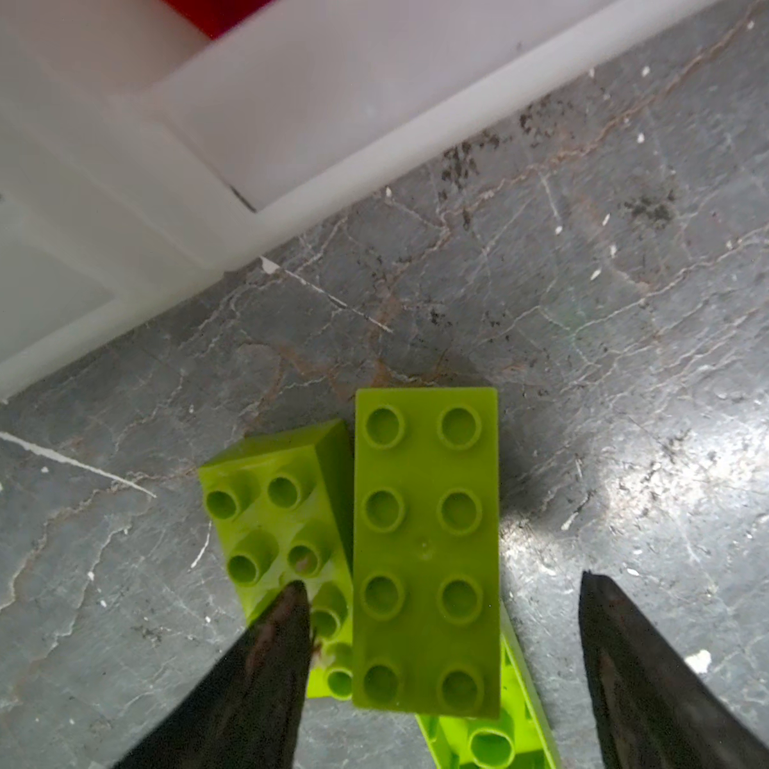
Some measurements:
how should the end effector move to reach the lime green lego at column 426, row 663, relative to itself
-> Left: 0.4 cm, then down: 0.2 cm, then back: 0.9 cm
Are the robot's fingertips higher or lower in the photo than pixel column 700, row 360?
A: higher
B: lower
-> B
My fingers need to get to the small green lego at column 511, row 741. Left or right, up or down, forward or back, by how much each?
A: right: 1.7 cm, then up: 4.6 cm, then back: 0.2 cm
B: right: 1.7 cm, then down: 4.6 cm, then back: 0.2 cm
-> B
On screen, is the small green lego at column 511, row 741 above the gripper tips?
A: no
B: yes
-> A
